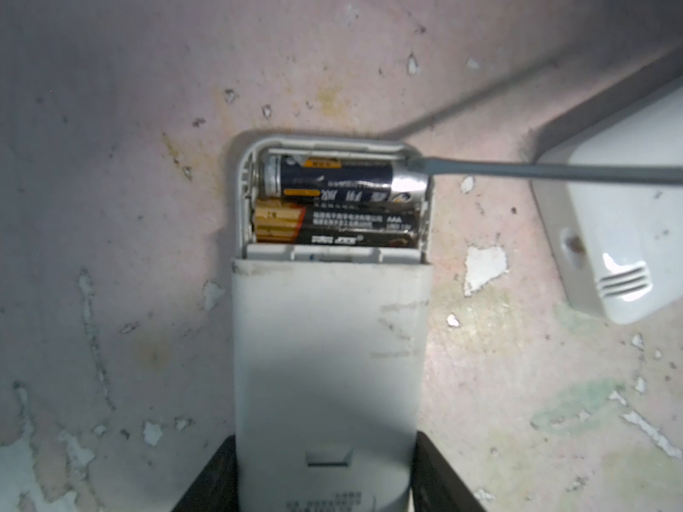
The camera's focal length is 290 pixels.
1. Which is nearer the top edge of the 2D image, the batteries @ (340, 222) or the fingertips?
the batteries @ (340, 222)
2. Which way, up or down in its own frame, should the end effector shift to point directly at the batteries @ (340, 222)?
up
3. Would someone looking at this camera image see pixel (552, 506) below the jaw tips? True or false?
true
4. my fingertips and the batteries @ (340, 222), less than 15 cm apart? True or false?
true
